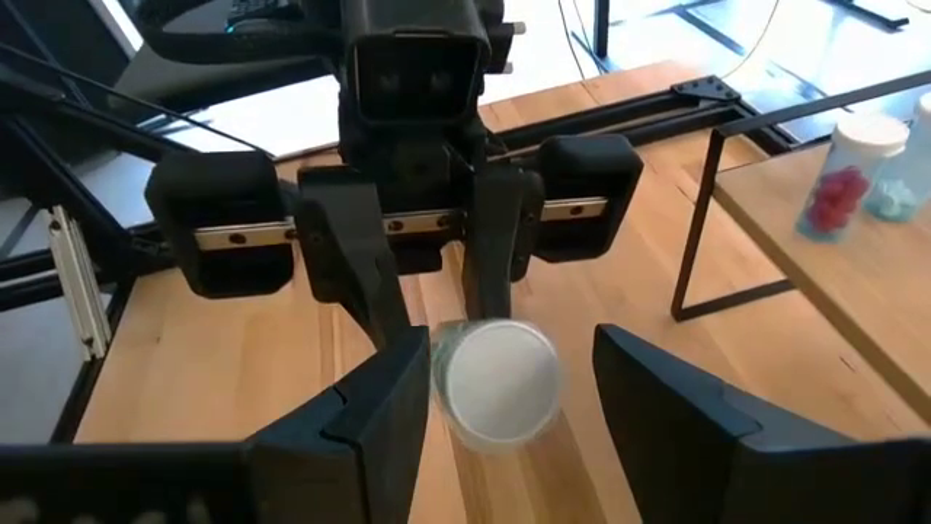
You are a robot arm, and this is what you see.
Operator: What two moves in the plane normal to the approach direction would put the TCP in line with the bottle at (870,136)? In cm, please.
Robot: 16.3cm to the right; 3.6cm up
Operator: Would the bottle at (870,136) remain out ahead of the end effector after it moves 20cm forward? Yes or no?
Robot: no
